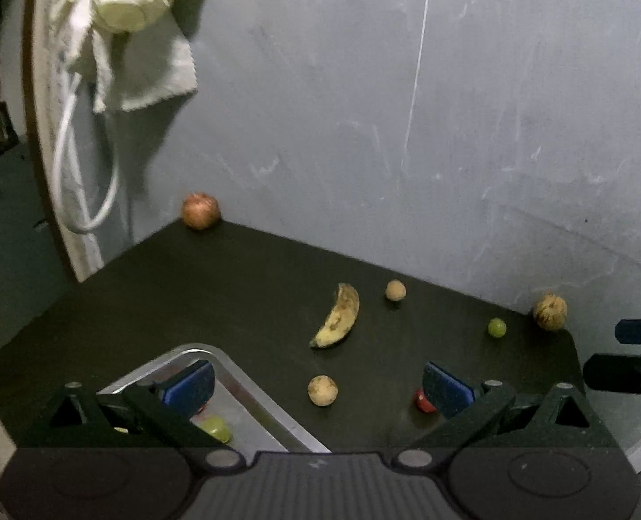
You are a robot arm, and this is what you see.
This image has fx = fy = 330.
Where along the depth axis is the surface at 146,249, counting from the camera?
46.9 cm.
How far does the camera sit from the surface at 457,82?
32.5 cm.
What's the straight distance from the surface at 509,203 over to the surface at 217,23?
49.2 cm.
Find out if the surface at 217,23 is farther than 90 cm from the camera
No.
